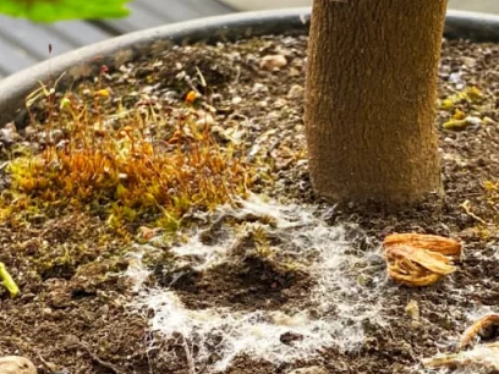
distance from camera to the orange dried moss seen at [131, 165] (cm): 50
